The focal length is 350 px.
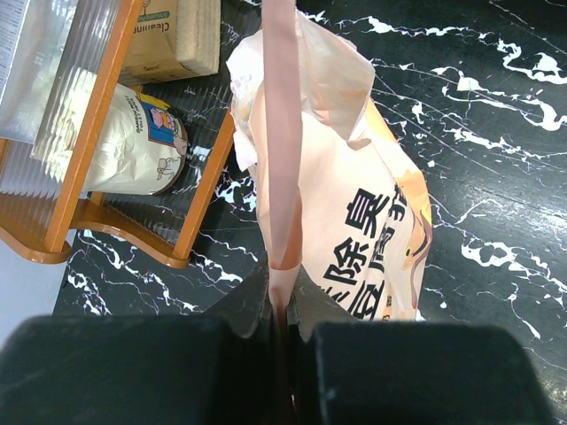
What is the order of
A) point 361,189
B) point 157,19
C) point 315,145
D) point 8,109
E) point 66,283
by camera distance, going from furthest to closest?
point 66,283 > point 157,19 > point 8,109 > point 361,189 > point 315,145

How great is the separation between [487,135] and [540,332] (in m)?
0.181

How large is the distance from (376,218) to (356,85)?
6.4 centimetres

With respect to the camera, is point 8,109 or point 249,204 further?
point 249,204

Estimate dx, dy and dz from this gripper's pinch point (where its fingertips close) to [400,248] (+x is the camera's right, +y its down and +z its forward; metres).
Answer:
(0.073, 0.001, 0.062)

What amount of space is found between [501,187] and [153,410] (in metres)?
0.354

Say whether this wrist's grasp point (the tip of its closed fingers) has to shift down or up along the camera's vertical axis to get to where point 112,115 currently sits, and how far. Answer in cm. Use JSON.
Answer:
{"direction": "up", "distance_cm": 11.3}

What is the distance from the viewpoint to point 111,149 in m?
0.323

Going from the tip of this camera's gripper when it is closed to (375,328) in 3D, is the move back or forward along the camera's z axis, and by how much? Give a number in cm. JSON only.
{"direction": "back", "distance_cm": 11.6}

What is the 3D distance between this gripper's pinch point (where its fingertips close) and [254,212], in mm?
265

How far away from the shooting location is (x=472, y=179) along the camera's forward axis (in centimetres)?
32.1

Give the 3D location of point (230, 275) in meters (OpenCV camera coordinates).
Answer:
(-0.066, 0.073, 0.422)

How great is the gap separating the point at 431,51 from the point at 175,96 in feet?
1.035

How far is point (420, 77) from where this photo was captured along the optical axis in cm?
34.1

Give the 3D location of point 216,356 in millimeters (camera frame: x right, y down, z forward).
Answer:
(-6, 13, 32)

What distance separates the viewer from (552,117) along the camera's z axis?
0.976ft

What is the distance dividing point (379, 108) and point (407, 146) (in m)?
0.050

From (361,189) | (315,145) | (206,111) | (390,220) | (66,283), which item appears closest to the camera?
(315,145)

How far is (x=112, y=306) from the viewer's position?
50.1cm

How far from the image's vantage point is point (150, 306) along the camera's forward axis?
47.2 centimetres

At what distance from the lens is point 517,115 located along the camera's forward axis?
1.009 ft

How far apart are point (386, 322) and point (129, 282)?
1.692ft

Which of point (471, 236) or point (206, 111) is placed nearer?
point (471, 236)

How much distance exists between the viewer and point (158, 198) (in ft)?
1.538

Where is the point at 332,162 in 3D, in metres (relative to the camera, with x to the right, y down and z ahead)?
(0.020, -0.022, 0.143)

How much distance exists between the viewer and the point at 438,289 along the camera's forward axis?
1.084ft
